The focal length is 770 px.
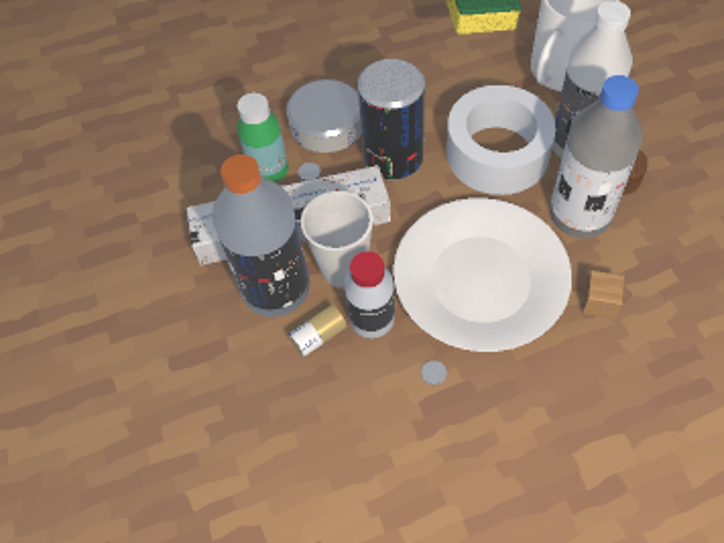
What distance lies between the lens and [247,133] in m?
0.784

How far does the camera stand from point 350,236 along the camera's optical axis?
0.778 meters

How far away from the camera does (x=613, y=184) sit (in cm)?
71.2

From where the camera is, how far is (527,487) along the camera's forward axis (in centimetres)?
66.7

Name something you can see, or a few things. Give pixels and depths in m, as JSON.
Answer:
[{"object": "plate", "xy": [483, 275], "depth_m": 0.771}, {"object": "bottle", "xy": [261, 137], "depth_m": 0.785}, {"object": "cup", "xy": [336, 230], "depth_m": 0.772}]

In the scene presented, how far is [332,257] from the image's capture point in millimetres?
712

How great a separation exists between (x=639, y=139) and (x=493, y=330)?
0.222 meters

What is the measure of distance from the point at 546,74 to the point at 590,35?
0.153m

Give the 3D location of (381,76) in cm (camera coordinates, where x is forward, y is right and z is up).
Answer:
(75.6, 1.9, 19.3)

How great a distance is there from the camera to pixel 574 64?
739 millimetres

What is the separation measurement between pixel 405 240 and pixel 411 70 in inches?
6.68

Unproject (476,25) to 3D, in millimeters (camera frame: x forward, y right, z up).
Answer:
(773, 117, 251)

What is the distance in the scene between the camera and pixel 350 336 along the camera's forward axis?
0.750 meters

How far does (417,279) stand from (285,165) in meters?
0.201

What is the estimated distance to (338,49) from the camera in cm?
94.8
